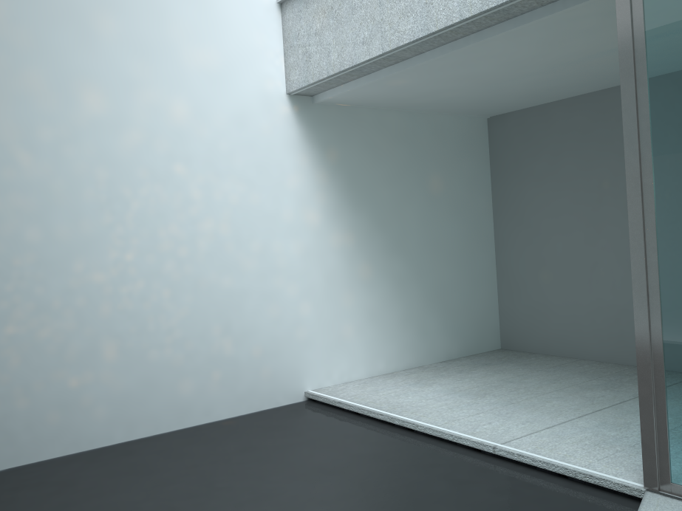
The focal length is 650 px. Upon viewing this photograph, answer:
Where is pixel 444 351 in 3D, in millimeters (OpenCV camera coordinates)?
(834, 776, 5289)

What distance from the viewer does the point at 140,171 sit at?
387 centimetres

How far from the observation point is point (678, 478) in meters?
2.44

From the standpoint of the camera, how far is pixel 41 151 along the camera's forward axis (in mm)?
3561

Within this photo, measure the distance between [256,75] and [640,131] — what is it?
8.63ft

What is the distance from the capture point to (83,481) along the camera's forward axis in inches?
125

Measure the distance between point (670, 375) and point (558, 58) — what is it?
2.08m

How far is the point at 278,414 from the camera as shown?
4.19 metres

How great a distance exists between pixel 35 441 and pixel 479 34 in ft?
10.4

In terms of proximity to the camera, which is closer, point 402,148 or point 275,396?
point 275,396

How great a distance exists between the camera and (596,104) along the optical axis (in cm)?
477

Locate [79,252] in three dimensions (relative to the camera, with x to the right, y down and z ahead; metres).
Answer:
(-1.46, -0.01, 3.67)

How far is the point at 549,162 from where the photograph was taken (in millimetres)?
5140

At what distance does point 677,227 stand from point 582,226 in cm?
264

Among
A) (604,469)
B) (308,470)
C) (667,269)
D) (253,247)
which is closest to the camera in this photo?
(667,269)

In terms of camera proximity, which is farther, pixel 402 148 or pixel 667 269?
pixel 402 148

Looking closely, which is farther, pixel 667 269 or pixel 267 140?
pixel 267 140

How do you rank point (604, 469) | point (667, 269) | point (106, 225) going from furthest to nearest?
point (106, 225), point (604, 469), point (667, 269)

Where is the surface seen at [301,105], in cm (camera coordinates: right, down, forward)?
(-27, -105, 453)

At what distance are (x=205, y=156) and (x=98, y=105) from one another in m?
0.69

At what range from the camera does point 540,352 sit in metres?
5.34

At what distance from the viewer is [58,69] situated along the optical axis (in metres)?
3.62

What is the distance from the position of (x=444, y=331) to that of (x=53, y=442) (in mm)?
2969
